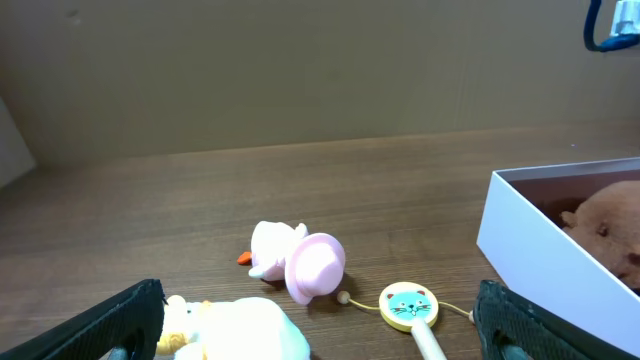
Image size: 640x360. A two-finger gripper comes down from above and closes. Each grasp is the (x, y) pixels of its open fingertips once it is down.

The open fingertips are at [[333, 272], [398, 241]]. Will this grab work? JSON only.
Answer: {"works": false, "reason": "finger_hits_object"}

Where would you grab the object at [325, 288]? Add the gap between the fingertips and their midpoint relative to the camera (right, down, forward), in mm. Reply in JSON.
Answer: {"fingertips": [[277, 277], [354, 261]], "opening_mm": 71, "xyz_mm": [-4, 80, 295]}

